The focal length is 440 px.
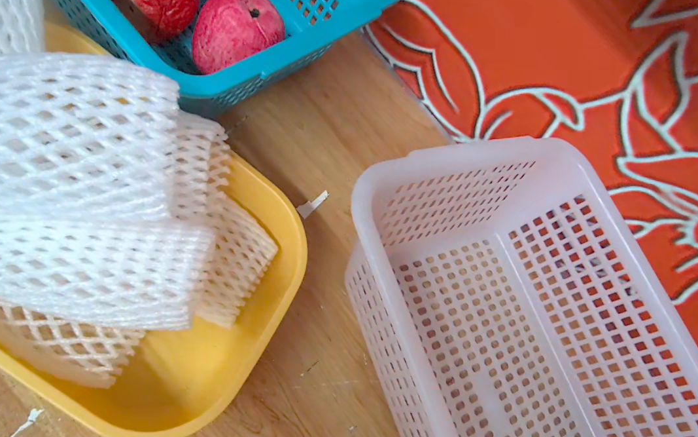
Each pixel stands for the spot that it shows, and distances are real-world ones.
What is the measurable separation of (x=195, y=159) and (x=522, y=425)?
336 mm

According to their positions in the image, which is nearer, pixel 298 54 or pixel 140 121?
pixel 140 121

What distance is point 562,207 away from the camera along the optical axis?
0.43 meters

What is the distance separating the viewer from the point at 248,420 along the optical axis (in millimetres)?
291

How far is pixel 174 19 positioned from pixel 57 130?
21.0cm

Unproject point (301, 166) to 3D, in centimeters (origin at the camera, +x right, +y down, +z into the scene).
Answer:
(-4.4, -4.4, 39.9)

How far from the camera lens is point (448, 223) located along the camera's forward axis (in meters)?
0.41

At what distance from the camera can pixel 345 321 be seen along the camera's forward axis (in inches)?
13.96

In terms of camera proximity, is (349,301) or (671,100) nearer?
(349,301)

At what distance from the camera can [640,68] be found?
0.40m

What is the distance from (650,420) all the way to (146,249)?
1.411ft

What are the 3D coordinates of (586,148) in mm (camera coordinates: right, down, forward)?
(240, -66, 456)

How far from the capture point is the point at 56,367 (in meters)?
0.22

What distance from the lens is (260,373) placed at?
307mm

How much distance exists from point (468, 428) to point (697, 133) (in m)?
0.31

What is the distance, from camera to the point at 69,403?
0.20 meters

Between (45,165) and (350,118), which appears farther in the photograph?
(350,118)

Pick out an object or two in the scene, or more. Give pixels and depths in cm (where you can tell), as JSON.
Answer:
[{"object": "yellow tray", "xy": [195, 405]}, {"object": "white basket", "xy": [534, 316], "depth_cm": 44.6}]
